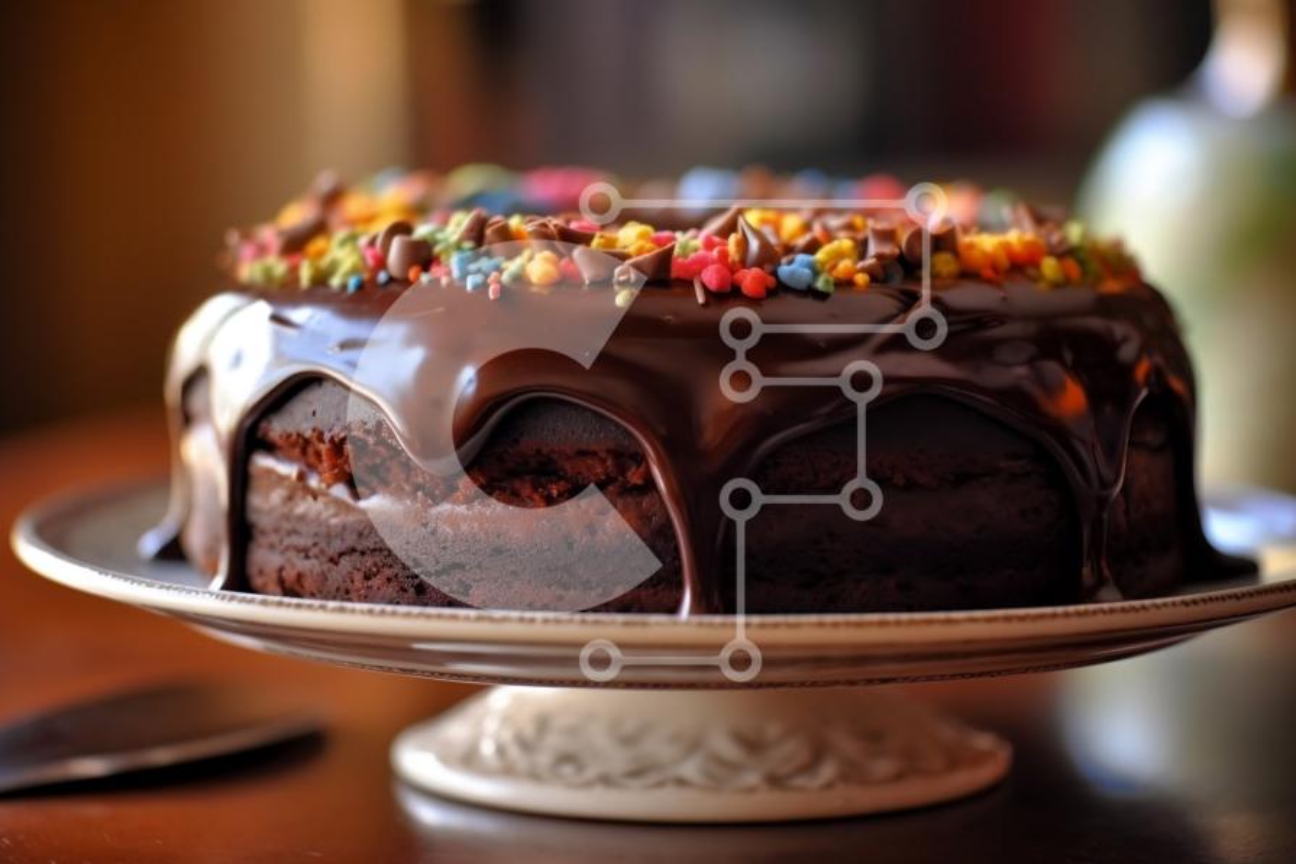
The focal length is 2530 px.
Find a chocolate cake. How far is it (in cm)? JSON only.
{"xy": [681, 407], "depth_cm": 53.4}
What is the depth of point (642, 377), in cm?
53.6
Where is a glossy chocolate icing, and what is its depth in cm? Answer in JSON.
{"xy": [678, 385], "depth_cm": 53.5}
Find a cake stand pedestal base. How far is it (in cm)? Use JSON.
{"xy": [695, 753], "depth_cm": 58.6}
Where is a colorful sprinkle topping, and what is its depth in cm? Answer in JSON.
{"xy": [656, 253], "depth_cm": 55.0}
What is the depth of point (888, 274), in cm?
56.9
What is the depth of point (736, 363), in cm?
53.8
